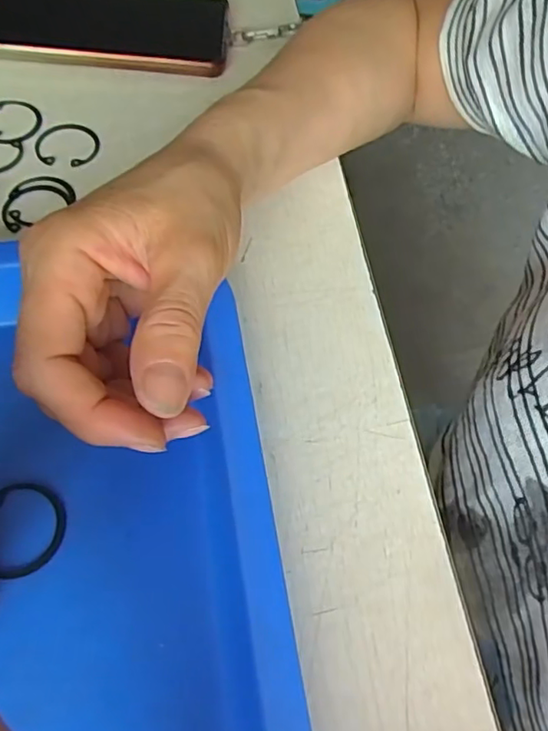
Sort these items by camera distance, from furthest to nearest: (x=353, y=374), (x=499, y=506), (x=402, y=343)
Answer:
(x=402, y=343) > (x=353, y=374) > (x=499, y=506)

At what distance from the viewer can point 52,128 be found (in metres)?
0.332

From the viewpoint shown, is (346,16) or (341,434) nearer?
(341,434)

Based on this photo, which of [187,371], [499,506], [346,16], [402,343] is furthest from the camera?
[402,343]

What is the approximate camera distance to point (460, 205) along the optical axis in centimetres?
130.7

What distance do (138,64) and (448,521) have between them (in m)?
0.326

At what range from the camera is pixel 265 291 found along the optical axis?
0.956ft

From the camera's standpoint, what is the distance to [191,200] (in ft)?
0.638

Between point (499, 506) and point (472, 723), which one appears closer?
point (472, 723)

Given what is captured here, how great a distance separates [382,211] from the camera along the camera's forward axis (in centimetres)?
128.2

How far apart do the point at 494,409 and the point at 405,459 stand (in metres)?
0.044

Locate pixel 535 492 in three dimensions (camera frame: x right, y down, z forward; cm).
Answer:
(10.1, 4.9, 22.1)

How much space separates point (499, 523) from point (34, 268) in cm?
20.9

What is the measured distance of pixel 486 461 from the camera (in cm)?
25.4

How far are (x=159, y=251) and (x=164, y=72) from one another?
23.1 centimetres

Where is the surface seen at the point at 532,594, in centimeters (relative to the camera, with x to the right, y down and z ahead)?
(9.9, 8.8, 21.9)

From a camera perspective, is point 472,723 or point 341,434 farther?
point 341,434

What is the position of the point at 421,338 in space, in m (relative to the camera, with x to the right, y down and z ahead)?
(0.301, -0.055, 1.150)

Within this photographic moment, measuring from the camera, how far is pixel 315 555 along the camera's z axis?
233 millimetres

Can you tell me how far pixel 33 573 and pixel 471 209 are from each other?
4.245 ft

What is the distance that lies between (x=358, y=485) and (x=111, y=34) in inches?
14.72

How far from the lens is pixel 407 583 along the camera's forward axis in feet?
0.755

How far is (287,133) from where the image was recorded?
0.860 feet
